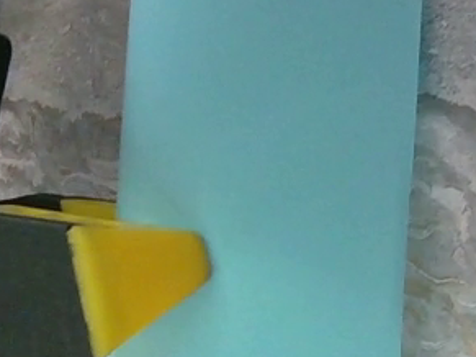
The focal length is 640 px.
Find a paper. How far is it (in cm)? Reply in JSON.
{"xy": [269, 117], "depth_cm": 19.3}
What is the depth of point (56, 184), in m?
0.394
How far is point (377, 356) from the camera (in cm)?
19.9
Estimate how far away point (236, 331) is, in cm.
19.2
